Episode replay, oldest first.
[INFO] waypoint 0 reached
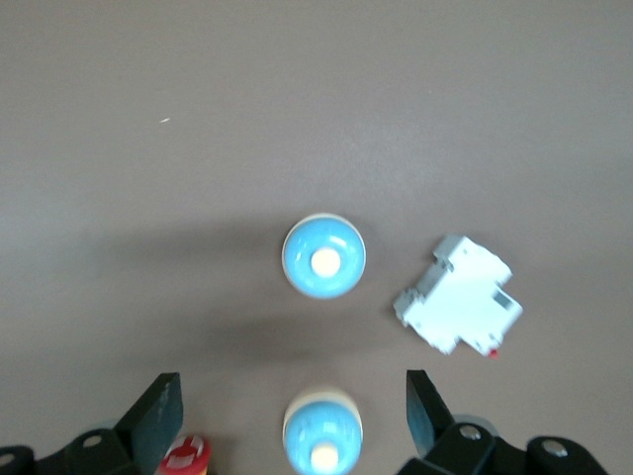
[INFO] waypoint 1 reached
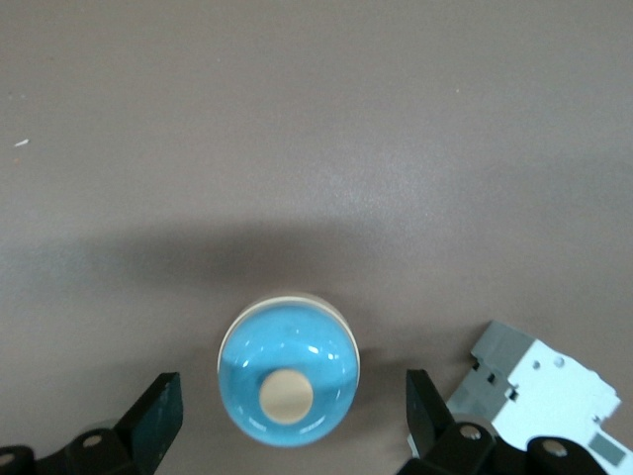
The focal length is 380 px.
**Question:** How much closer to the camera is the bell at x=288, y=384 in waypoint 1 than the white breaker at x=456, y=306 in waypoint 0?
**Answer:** 5.1 in

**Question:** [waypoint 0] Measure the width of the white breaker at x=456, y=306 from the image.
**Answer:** 2.7 in

